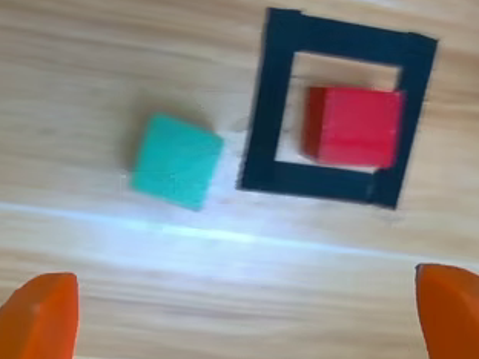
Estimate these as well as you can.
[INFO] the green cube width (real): 4 cm
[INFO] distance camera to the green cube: 31 cm
